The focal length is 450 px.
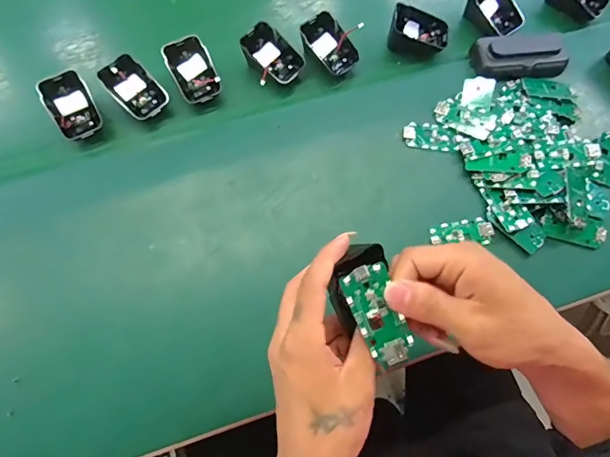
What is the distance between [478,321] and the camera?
269 mm

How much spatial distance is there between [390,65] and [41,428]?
20.32 inches

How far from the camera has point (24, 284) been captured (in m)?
0.44

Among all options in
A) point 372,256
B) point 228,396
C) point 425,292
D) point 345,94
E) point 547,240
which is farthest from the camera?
point 345,94

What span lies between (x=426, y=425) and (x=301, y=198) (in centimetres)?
33.3

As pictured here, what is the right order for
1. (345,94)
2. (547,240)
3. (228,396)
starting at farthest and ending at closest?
(345,94), (547,240), (228,396)

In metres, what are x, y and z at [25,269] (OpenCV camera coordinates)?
(-0.269, 0.039, 0.448)

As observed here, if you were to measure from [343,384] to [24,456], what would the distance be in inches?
11.90

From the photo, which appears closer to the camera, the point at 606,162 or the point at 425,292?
the point at 425,292

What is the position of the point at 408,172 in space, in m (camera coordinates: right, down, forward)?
(0.112, -0.060, 0.480)

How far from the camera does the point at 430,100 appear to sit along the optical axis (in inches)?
19.95

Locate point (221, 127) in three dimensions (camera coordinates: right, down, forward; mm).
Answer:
(-94, -114, 514)

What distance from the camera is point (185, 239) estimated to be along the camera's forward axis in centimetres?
45.4

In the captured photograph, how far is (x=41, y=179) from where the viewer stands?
0.49m

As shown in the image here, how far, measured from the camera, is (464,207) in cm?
46.3

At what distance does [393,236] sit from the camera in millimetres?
459

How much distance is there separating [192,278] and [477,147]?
0.33m

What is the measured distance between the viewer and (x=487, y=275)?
0.912 feet

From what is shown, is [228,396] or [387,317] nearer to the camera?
[387,317]

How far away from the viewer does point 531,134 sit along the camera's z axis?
0.47 metres

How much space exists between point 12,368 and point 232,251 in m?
0.22

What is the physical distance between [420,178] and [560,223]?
0.495 feet

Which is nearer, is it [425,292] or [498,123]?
[425,292]
